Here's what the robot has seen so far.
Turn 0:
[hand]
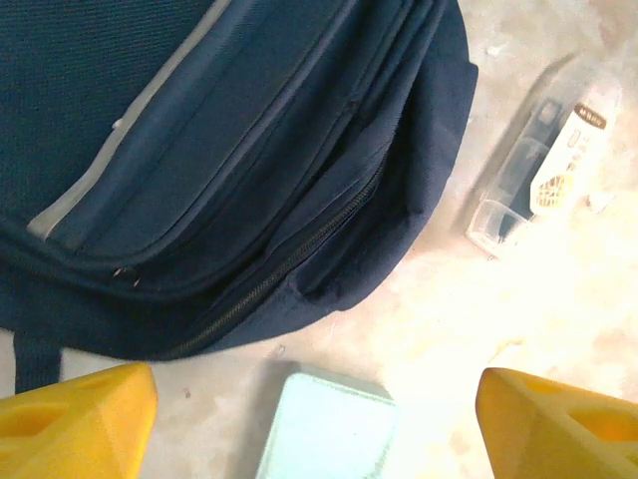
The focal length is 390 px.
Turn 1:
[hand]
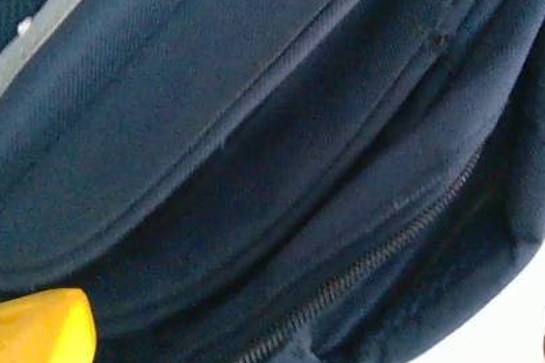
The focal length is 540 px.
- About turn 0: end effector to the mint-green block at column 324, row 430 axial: 2.9 inches
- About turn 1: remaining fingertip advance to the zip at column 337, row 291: 1.2 inches
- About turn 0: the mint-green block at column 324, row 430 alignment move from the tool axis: 0.2 inches right, 4.3 inches down
